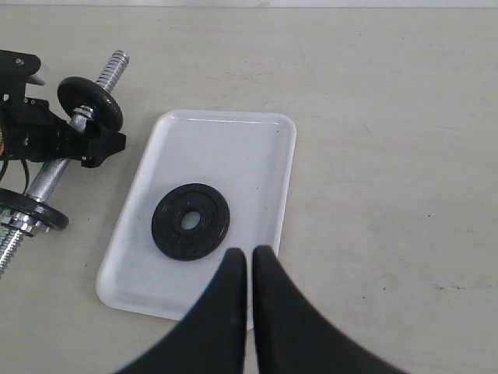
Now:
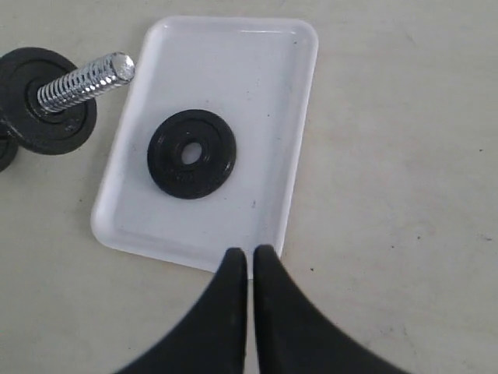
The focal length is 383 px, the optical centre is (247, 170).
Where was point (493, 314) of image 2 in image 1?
[453, 355]
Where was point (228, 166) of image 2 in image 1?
[222, 231]
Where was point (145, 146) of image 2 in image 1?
[149, 215]
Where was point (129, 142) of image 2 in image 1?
[135, 212]
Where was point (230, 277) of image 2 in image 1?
on the gripper
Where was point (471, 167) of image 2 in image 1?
[424, 230]
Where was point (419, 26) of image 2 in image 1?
[374, 121]
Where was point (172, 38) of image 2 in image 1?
[175, 127]
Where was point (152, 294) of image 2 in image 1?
hidden
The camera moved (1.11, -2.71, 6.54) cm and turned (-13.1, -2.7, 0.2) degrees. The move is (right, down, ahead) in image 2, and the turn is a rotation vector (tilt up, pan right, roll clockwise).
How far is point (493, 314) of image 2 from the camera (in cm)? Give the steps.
Same point in image 1: (453, 355)
Lens distortion: small
With the camera's turn undone = (453, 355) rotated by (13.1, 2.7, -0.2) degrees = (460, 259)
Parallax in y = 259 - 314 = -55 px
Pixels from centre = 259 - 170 = 89 px
Depth = (focal length * move down - pixels from centre * move ahead) / parallax = (383 * (-2.71) - 89 * 6.54) / (-55) = (-1037.93 - 582.06) / (-55) = -1619.99 / (-55) = 29.5 cm
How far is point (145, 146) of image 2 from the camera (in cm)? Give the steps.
Same point in image 1: (149, 215)
Lens distortion: small
With the camera's turn undone = (149, 215) rotated by (13.1, 2.7, -0.2) degrees = (168, 127)
Parallax in x = 168 - 145 = 23 px
Pixels from centre = 168 - 247 = -79 px
Depth = (focal length * move right - pixels from centre * move ahead) / parallax = (383 * 1.11 - (-79) * 6.54) / 23 = (425.13 - (-516.66)) / 23 = 941.79 / 23 = 40.9 cm
